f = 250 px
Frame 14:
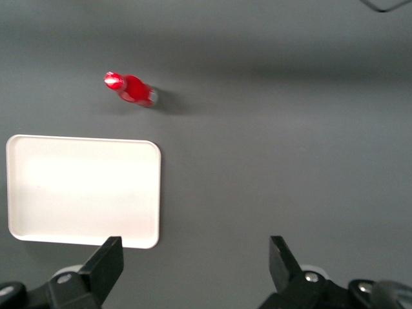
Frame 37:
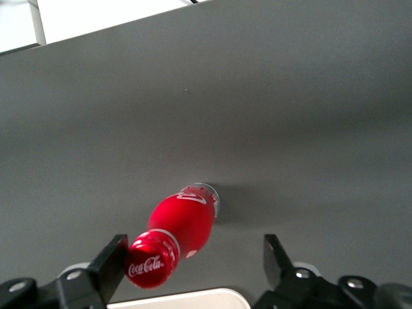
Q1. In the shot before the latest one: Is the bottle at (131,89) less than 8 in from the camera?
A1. no

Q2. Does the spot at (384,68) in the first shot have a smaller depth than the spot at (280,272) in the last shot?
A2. no

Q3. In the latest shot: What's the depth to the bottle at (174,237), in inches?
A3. 6 in

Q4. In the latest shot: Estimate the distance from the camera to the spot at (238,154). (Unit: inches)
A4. 12 in

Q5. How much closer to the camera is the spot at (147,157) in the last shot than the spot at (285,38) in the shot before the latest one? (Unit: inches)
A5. 10 in

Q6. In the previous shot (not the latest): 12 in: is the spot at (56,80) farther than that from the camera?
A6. yes

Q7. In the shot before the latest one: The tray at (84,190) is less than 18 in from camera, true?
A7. no

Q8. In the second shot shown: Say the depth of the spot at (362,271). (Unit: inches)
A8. 11 in

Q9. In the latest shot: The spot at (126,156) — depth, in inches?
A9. 13 in

